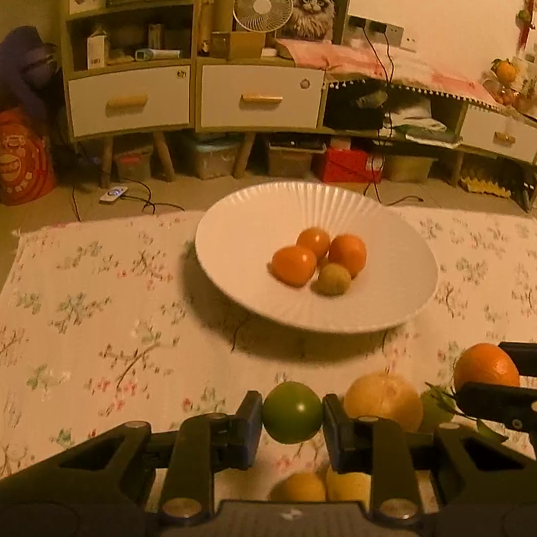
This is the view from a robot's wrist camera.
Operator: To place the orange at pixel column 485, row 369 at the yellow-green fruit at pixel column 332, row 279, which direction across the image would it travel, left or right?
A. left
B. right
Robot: A
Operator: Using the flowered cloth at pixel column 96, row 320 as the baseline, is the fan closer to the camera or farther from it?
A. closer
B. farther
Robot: B
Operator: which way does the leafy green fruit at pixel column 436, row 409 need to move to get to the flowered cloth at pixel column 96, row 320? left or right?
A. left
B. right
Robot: A
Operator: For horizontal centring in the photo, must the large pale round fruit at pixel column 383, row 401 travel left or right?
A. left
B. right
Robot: A
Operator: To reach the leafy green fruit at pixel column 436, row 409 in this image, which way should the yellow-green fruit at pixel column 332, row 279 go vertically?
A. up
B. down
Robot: B
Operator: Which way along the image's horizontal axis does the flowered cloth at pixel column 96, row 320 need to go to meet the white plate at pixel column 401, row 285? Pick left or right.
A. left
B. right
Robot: B
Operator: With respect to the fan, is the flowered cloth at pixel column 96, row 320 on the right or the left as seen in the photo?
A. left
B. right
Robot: A
